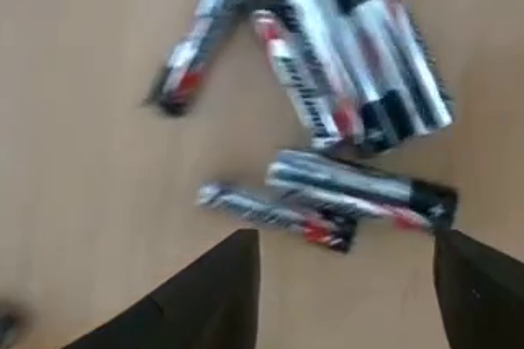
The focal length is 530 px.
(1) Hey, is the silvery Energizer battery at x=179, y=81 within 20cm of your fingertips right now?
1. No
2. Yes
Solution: 2.
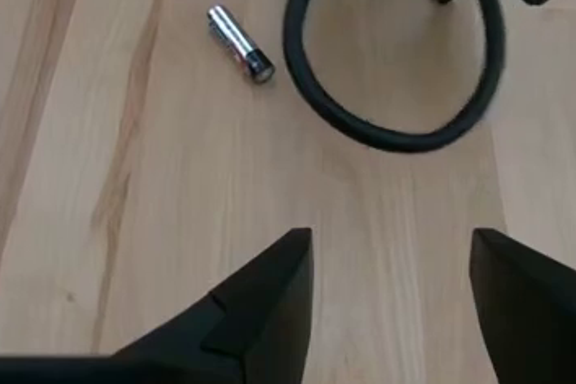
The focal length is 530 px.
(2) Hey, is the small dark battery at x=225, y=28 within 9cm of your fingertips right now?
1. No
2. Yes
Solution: 1.
